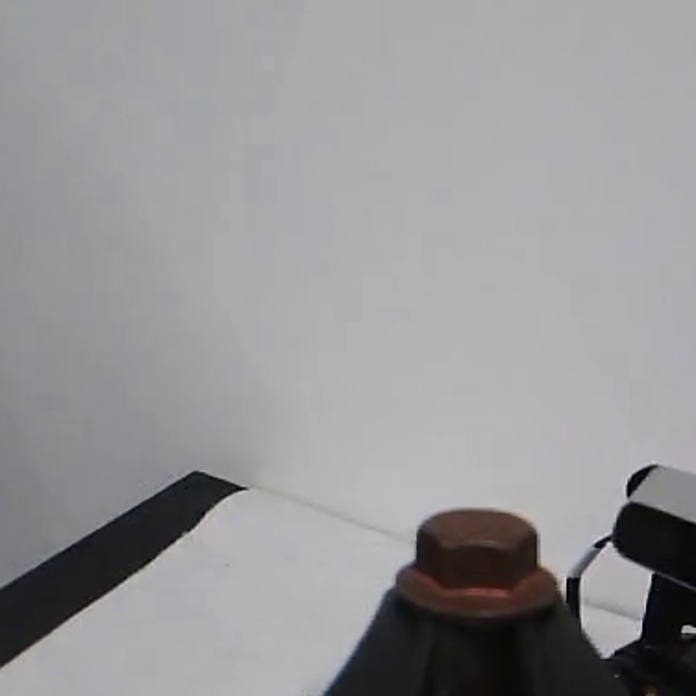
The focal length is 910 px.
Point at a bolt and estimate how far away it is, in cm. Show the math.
Pixel: (478, 561)
Endpoints: (415, 547), (537, 547)
Apparent span = 537 - 415 = 122 px
Physical span ≈ 1.5 cm
Depth = focal length · physical span / apparent span = 910 · 1.5 / 122 = 11.2 cm
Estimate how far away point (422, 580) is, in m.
0.112
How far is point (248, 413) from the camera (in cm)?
80.6
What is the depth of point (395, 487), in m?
0.787
